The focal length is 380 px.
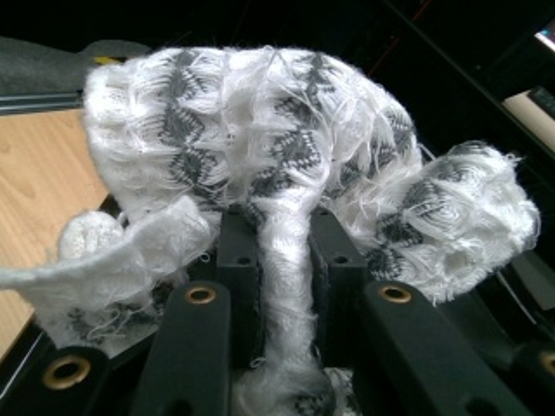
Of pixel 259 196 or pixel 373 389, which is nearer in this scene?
pixel 373 389

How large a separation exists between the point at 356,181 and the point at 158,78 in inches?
2.52

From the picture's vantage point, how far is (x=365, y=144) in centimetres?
11.1

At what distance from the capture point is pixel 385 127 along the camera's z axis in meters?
0.12

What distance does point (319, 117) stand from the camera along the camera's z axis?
0.306ft

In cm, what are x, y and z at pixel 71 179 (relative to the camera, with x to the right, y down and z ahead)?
(-17.8, -2.5, 31.1)

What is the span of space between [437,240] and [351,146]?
0.03m

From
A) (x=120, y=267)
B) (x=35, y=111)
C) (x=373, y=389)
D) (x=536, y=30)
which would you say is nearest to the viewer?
(x=373, y=389)

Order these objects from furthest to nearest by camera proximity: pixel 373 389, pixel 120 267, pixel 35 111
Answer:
pixel 35 111
pixel 120 267
pixel 373 389

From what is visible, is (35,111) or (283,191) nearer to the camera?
(283,191)

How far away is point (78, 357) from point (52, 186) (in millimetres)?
292

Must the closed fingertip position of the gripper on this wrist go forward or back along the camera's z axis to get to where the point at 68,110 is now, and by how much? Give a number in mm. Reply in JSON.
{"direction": "forward", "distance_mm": 252}

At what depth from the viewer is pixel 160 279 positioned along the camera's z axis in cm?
9.8

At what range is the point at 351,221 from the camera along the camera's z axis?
0.12m

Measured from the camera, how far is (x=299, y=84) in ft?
0.30

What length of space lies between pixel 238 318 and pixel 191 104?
5.3 centimetres

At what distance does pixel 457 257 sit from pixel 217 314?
7.2cm

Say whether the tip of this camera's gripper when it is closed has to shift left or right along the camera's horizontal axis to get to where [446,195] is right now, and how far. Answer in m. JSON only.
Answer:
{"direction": "right", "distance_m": 0.045}

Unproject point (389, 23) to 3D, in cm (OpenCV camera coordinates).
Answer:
(26.7, -44.6, 93.3)

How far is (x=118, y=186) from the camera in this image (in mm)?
100

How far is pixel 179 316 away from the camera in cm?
6.3

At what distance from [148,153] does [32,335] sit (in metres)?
0.21

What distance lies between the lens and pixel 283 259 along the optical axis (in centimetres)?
8.4

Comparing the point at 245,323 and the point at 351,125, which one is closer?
the point at 245,323

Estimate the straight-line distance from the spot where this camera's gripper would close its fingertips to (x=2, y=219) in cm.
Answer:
25.1

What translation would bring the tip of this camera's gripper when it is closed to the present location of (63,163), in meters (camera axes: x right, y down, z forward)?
(-0.187, -0.046, 0.203)

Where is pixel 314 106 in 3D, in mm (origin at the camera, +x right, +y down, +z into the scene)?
(9, -25, 93)
